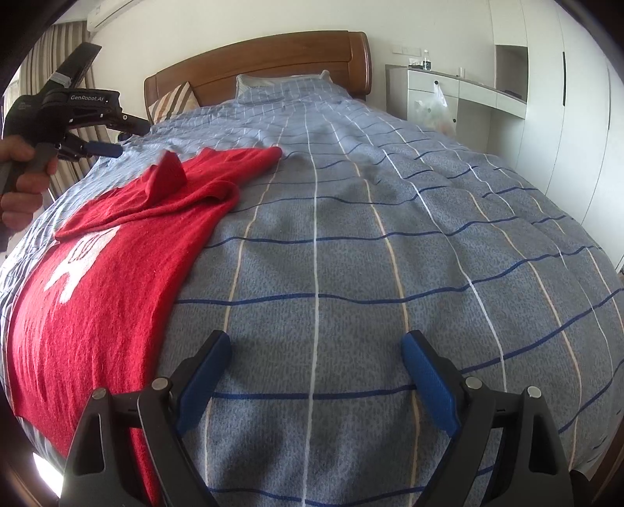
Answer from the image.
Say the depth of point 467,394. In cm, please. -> 5.8 cm
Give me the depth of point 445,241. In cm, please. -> 15.2 cm
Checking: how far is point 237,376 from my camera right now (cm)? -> 9.8 cm
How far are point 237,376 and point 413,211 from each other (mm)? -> 172 mm
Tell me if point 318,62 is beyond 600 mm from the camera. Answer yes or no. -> yes
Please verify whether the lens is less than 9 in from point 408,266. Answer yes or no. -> yes
